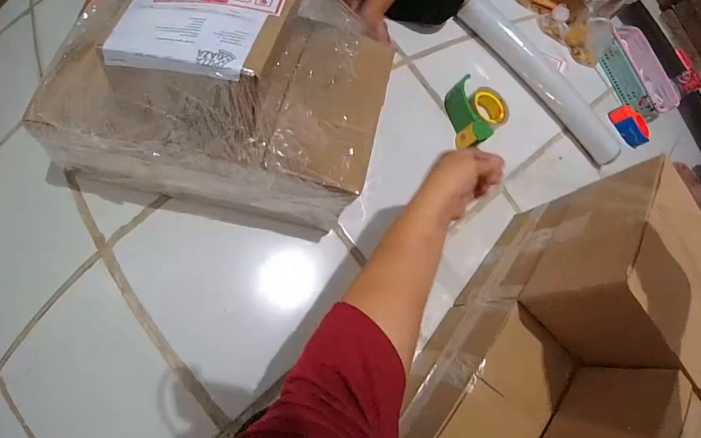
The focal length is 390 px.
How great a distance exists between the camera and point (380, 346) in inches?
11.69

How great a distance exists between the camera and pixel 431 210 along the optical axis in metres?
0.358

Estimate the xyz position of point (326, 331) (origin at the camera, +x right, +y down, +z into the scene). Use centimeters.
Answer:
(-2.2, 9.1, 30.8)

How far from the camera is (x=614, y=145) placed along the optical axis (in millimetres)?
772

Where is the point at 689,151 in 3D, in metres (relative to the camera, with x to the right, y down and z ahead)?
(1.174, -0.280, 0.961)

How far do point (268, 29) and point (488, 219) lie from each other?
504 mm

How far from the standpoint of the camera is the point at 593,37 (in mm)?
837

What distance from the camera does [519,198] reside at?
68.9 cm

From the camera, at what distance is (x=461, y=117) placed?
0.669m

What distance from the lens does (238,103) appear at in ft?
1.050

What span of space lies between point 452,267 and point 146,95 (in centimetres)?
52.7

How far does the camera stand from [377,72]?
1.499 feet

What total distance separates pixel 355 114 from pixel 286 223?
20.8cm

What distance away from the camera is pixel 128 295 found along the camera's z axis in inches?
18.07

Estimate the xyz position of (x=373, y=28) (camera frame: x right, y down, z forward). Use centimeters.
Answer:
(1.7, -25.5, 47.4)
